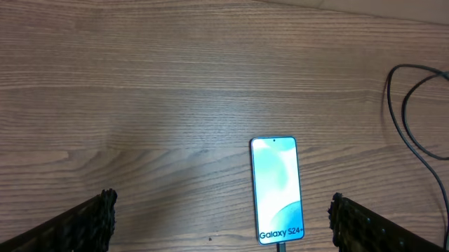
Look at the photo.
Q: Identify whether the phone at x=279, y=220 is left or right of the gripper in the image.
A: right
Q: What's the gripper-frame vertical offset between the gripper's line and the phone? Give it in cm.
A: down 20.5
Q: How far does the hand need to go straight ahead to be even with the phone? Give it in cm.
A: 17.4
